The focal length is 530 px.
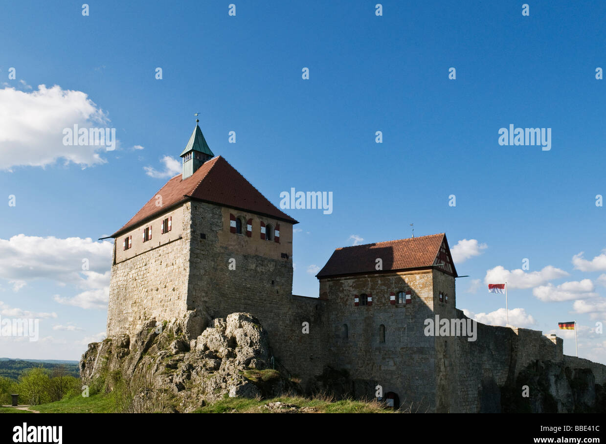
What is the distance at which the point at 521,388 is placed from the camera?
4135cm

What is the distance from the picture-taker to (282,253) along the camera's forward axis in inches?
1325

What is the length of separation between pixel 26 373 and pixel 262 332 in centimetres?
5226

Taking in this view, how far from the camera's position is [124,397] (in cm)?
2443

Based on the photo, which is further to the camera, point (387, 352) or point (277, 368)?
point (387, 352)

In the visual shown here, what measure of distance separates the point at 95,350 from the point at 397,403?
19.6m

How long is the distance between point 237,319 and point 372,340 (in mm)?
10724

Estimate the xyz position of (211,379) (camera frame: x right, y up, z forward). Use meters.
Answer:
(-3.91, -6.72, 22.45)

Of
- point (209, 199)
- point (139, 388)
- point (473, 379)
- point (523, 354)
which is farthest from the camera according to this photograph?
point (523, 354)

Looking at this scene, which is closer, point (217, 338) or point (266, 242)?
point (217, 338)

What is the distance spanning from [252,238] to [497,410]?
2265cm

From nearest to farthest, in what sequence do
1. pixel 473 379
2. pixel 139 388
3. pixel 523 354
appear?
pixel 139 388 < pixel 473 379 < pixel 523 354

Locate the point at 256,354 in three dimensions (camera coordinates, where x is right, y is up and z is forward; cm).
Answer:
(-218, -622, 2466)

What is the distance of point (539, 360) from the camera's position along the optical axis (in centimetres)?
4571

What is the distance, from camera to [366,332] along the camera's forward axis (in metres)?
33.6

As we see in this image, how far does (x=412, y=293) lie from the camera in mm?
32726

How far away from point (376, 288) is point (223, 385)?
1485 centimetres

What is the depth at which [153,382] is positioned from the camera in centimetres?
2374

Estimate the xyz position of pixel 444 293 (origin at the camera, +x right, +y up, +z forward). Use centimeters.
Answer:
(913, -462, 3377)

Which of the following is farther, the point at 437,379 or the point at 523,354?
the point at 523,354

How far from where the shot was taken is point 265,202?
3393cm

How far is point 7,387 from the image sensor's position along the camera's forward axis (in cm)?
5175

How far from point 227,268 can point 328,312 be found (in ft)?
28.9
